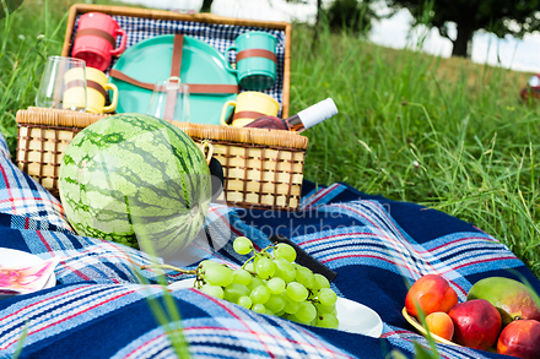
* **depth at the wicker picnic basket:** 0.890 m
* **lens-to-bunch of green grapes distance:** 0.542 m
* **the watermelon depth estimate:** 0.669 m
* **3D dist the white plate seen at x=345, y=313 to the watermelon seen at x=135, y=184:** 0.269 m
* **depth at the white plate seen at x=345, y=313:** 0.603 m
* **the wicker picnic basket seen at x=232, y=147–the bunch of green grapes seen at x=271, y=284 distance:** 0.385 m
